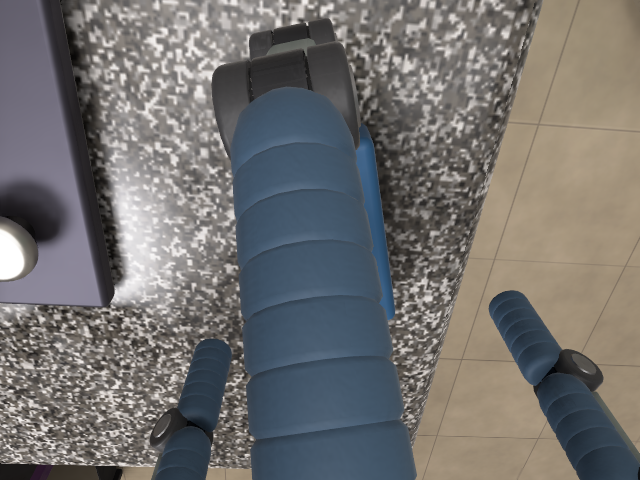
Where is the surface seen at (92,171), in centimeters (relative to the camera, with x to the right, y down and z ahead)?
(-9.4, -2.8, 18.9)

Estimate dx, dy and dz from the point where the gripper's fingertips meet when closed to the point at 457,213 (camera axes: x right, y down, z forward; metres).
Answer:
(0.052, -0.018, 0.027)

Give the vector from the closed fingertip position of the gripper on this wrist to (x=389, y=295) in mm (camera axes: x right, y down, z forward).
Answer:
(21, 17, 20)

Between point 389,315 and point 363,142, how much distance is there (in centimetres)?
8.0

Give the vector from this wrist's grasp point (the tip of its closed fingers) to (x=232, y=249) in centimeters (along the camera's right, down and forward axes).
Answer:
(-4.9, -0.2, 3.4)

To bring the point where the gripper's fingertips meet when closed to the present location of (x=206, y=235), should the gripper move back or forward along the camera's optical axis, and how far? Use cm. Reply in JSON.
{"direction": "forward", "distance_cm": 3.0}

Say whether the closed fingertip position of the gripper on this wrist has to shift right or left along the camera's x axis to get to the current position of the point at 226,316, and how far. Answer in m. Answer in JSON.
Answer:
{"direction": "left", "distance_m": 0.056}

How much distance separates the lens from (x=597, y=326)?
1.476 metres

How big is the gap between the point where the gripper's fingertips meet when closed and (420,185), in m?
0.049

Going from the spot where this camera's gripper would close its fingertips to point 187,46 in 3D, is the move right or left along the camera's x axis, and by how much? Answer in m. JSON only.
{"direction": "left", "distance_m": 0.056}

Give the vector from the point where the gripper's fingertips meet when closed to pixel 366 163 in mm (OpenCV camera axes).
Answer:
(8, -34, -11)

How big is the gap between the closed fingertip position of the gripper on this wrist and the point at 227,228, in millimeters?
59

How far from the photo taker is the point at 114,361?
9.60 inches

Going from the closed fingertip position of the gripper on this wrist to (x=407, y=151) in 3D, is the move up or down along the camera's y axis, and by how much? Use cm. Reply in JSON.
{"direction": "up", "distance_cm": 4.3}

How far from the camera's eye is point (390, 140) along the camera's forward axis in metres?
0.185

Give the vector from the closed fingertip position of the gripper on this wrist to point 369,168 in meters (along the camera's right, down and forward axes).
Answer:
(0.009, -0.032, -0.010)

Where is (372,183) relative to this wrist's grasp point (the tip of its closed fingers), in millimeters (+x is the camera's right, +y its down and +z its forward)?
(11, -27, -7)

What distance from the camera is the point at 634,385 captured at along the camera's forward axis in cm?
162.5
